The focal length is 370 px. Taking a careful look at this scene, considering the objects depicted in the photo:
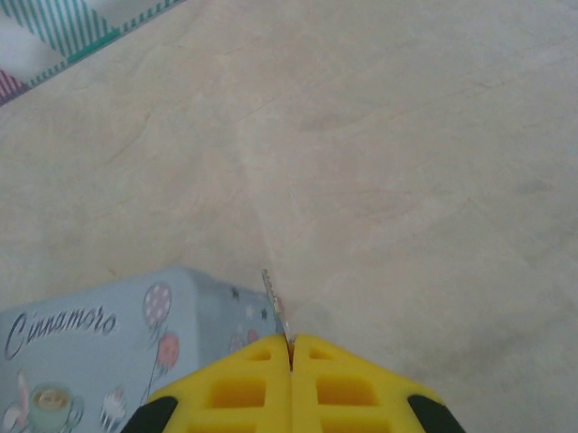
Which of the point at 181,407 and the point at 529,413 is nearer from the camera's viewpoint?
the point at 181,407

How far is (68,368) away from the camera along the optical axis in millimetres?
160

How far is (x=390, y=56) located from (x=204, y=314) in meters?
0.185

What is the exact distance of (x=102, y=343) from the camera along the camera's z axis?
15.5 centimetres

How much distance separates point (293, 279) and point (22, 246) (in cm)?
29.4

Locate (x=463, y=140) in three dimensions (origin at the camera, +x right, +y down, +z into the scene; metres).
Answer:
(0.090, -0.039, 0.190)

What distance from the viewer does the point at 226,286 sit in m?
0.161

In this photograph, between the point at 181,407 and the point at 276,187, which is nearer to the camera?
the point at 181,407

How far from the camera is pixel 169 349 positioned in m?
0.138

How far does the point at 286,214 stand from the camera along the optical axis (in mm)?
225

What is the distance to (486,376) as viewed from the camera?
15.5cm

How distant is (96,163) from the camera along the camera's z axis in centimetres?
33.3

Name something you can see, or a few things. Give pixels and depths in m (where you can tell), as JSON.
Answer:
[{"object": "thin silvery metal key", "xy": [275, 306]}, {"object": "pale-blue rectangular cartoon tin", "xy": [102, 357], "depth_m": 0.153}]

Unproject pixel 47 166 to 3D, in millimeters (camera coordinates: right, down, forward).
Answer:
(-248, -52, 373)

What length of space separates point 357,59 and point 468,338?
17.5 cm

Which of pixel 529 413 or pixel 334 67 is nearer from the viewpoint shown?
pixel 529 413

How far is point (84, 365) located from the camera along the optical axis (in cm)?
15.6

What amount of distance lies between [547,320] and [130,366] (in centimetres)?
17.0
